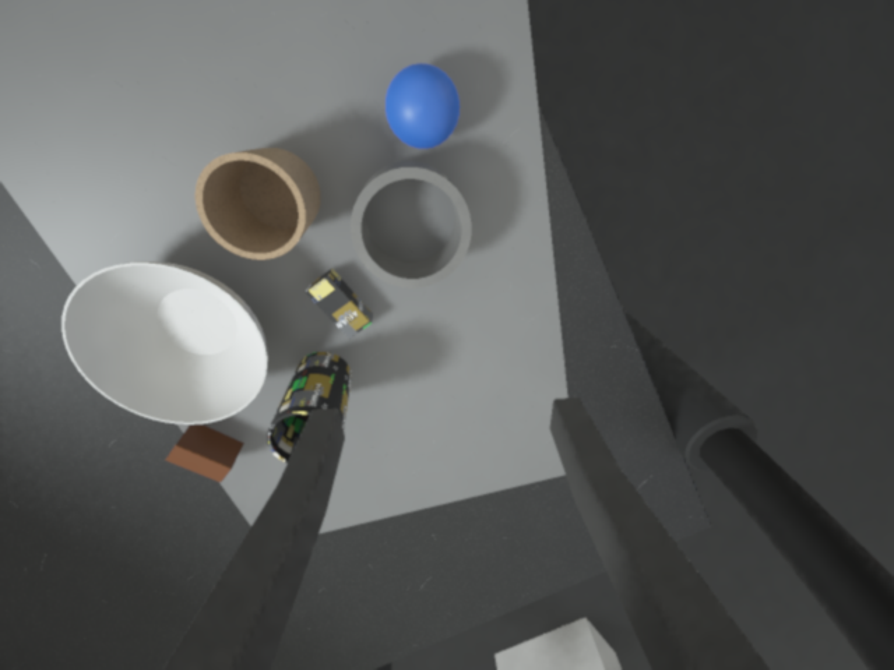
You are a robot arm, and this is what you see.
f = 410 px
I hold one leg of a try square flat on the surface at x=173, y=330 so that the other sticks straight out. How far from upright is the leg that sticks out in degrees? 0°
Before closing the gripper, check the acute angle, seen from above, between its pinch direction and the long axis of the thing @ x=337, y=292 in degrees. 57°
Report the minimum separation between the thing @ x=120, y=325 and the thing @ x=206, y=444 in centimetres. 4.6 cm
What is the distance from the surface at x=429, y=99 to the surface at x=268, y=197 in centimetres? 15.4 cm
